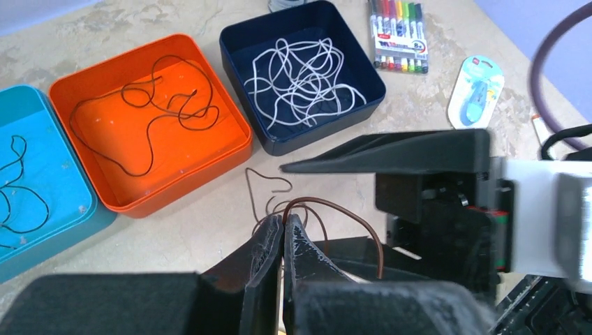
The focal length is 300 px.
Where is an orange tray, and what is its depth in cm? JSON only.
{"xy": [196, 155], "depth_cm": 40.6}
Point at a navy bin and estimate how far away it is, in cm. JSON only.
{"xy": [309, 22], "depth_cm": 48.0}
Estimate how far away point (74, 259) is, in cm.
35.1
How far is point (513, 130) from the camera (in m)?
0.498
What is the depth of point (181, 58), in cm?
43.5
